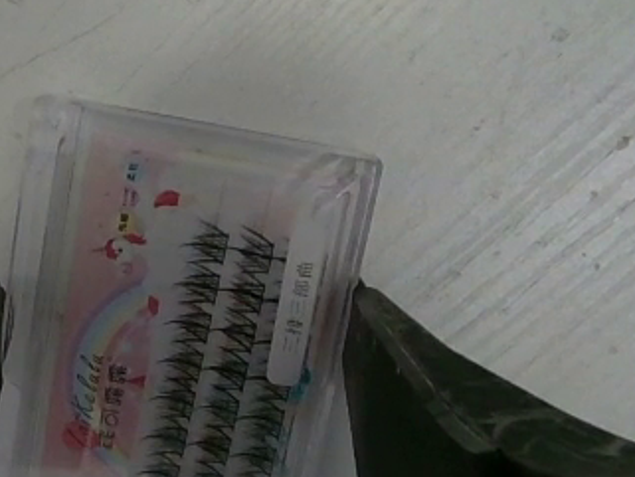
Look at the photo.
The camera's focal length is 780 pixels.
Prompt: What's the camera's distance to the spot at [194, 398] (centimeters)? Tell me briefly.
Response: Somewhere near 16 centimetres.

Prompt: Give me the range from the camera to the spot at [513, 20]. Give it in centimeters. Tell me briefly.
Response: Maybe 15 centimetres.

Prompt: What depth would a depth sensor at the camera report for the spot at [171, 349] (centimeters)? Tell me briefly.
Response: Roughly 15 centimetres from the viewpoint.

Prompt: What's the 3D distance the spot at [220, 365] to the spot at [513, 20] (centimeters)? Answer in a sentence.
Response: They're about 9 centimetres apart.

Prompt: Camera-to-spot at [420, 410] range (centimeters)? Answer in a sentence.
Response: The depth is 10 centimetres.

